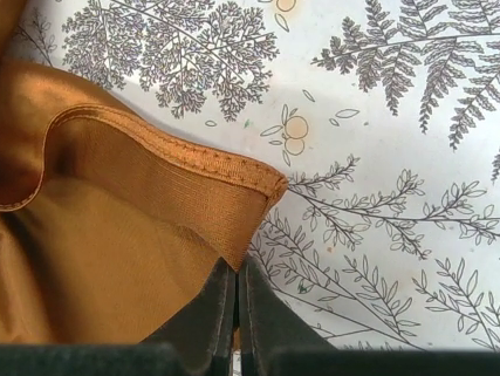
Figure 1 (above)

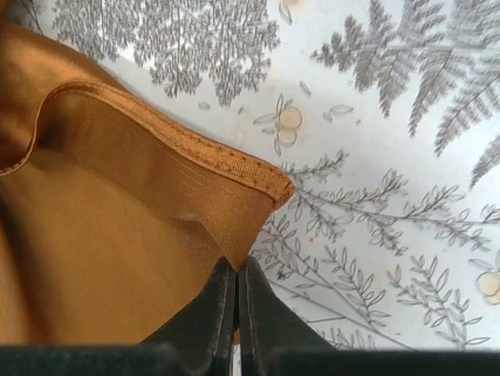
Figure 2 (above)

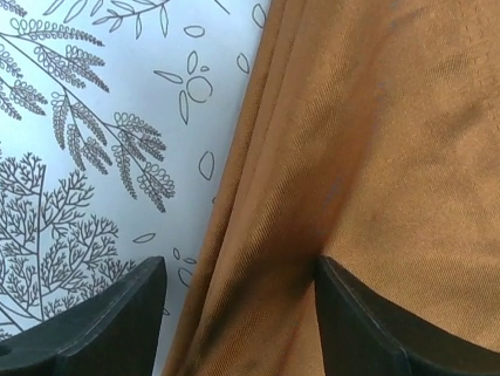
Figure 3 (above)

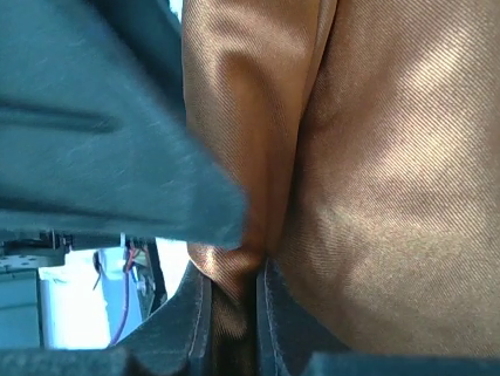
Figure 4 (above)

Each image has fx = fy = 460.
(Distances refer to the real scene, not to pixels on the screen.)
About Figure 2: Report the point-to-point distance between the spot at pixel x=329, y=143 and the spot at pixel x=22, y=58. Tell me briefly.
I'd say 14.7 cm.
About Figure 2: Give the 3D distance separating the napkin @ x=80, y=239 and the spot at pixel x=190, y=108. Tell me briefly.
8.7 cm
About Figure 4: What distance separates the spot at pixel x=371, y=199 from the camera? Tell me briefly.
I'd say 11.9 cm.
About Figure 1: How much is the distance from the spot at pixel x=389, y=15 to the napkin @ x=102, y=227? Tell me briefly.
Best guess: 16.2 cm.
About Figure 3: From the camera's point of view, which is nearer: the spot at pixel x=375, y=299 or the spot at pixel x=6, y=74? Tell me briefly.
The spot at pixel x=375, y=299 is the nearer one.
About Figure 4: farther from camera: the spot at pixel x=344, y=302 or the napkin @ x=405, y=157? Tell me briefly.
Looks like the spot at pixel x=344, y=302.
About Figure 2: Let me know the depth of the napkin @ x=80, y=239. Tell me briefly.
23.1 cm, roughly.
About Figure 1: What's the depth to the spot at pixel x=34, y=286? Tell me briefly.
It's roughly 23.5 cm from the lens.
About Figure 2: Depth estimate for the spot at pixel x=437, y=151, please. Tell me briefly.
It's 18.4 cm away.
